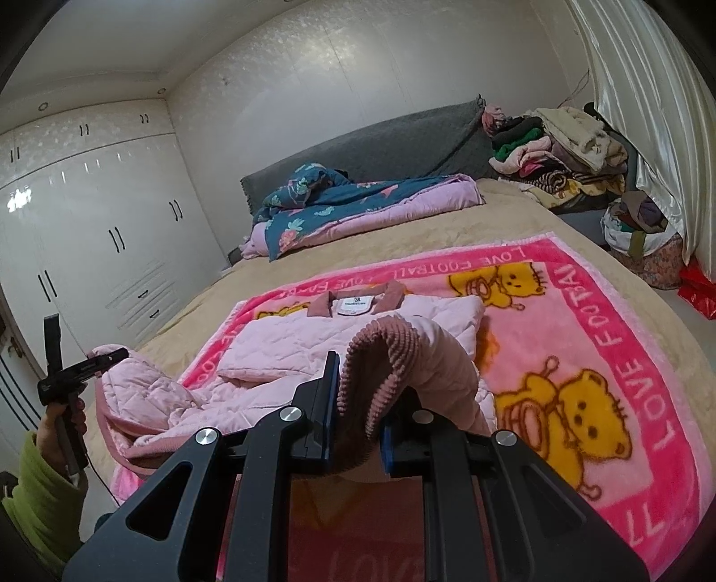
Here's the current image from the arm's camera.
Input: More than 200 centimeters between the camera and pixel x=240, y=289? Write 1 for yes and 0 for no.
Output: 0
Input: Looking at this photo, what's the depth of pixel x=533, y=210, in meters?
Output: That's 0.895 meters.
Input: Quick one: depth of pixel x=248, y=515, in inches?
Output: Close to 1.6 inches.
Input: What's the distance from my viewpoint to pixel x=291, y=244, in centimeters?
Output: The depth is 149.0 centimeters.
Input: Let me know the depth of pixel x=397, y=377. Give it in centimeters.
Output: Close to 8.3 centimeters.
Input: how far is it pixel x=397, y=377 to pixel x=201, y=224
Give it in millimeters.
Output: Around 3199 millimeters, point to point.
